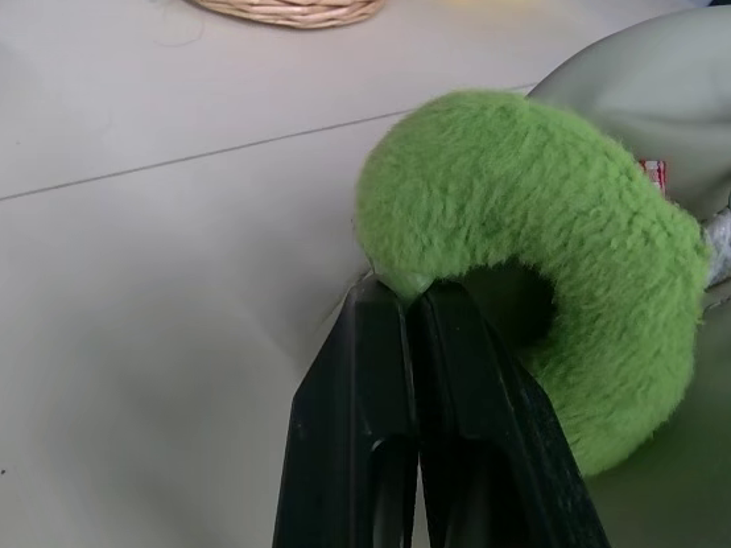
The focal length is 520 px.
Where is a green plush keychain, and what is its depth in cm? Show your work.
Location: (539, 238)
Opposite edges: (405, 119), (685, 390)
Span in pixels = √((685 - 405)² + (390 - 119)²) = 390 px
True span ≈ 6.0 cm
Depth = focal length · true span / span in pixels = 520 · 6.0 / 390 = 8.0 cm
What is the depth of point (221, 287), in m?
0.211
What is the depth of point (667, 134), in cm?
10.6
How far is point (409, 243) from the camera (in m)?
0.078
